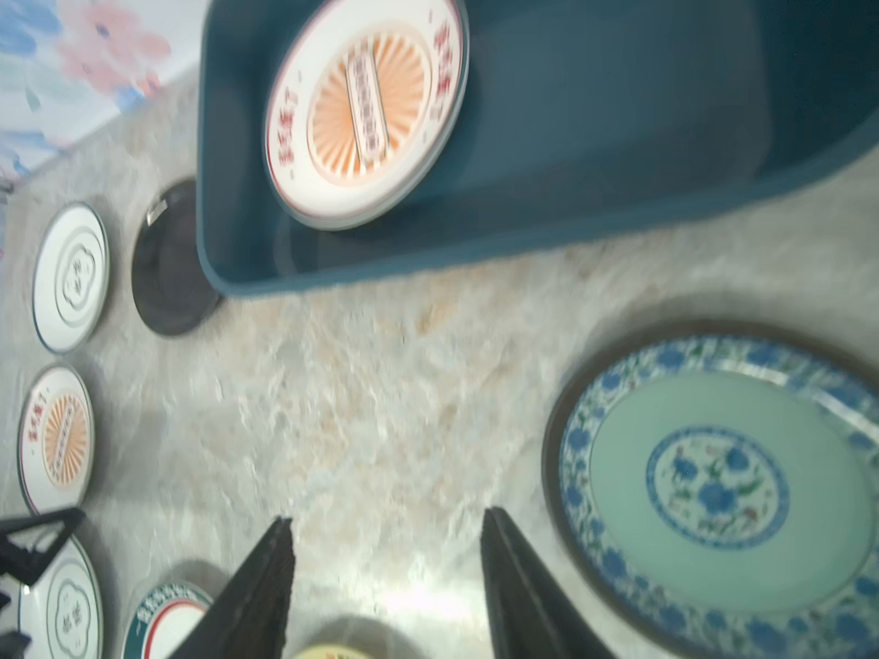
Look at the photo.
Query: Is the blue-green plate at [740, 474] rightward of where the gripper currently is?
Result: yes
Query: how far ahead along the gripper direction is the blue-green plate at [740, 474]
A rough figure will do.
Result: Still 3 in.
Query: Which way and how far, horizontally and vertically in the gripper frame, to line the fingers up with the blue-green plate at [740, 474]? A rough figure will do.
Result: The gripper should go 7 in to the right and 2 in down.
